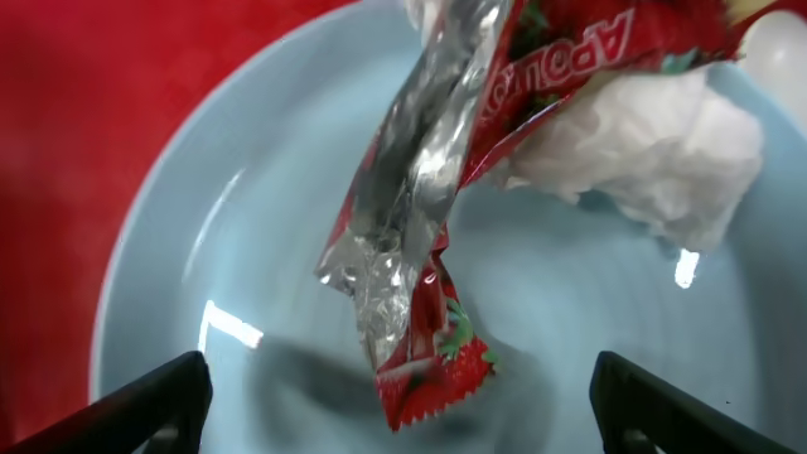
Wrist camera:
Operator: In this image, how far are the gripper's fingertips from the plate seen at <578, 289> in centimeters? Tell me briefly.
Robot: Something like 5.6 cm.
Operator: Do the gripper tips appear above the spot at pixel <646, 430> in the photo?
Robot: Yes.
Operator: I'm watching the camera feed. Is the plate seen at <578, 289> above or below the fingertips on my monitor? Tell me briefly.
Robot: In the 2D image, the plate seen at <578, 289> is above the fingertips.
